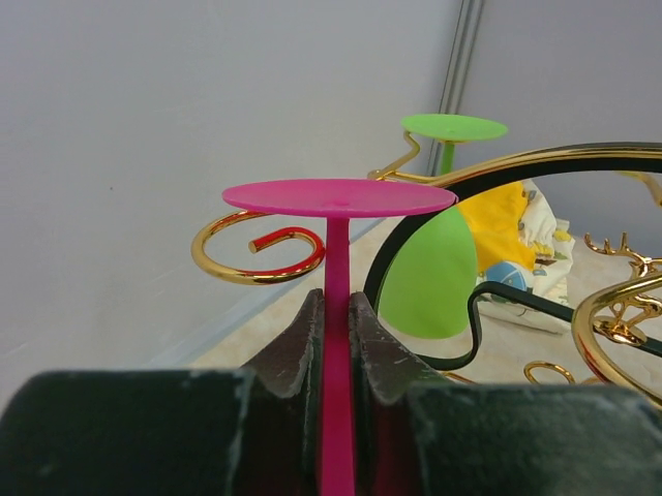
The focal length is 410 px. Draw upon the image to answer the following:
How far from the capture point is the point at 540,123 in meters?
0.718

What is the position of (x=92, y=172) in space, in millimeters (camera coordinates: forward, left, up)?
(293, 179, 56)

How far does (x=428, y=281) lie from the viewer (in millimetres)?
314

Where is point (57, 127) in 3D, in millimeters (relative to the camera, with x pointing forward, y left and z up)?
(263, 184, 80)

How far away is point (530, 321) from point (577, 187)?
37.7 centimetres

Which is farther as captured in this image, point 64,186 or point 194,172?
point 194,172

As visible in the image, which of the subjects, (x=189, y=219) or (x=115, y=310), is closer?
(x=115, y=310)

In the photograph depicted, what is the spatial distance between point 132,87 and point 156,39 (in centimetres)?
3.9

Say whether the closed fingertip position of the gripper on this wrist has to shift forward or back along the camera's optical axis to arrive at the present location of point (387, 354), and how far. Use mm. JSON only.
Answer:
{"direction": "back", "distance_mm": 62}

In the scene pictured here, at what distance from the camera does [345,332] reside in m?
0.131

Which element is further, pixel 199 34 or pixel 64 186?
pixel 199 34

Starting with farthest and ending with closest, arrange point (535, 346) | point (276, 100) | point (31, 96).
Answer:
1. point (535, 346)
2. point (276, 100)
3. point (31, 96)

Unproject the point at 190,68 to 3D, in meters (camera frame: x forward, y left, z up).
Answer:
(0.326, 0.118, 0.147)

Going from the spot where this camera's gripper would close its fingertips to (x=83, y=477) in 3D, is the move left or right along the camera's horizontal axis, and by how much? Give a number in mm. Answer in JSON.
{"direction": "left", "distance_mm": 20}

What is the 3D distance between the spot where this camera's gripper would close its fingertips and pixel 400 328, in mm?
205

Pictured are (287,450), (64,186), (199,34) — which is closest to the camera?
(287,450)

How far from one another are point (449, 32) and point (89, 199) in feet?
2.125

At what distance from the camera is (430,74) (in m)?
0.700

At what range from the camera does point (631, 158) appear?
0.518 ft

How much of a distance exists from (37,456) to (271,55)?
41.6 cm

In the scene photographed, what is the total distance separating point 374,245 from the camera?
62.0cm

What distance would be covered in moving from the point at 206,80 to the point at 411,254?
0.227 m

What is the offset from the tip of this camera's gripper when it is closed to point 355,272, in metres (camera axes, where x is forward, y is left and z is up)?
(0.409, -0.025, -0.013)

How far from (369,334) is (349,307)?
32mm

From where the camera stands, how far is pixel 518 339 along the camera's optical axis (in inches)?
18.54

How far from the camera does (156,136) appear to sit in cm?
32.5

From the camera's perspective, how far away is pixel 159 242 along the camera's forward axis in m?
0.365
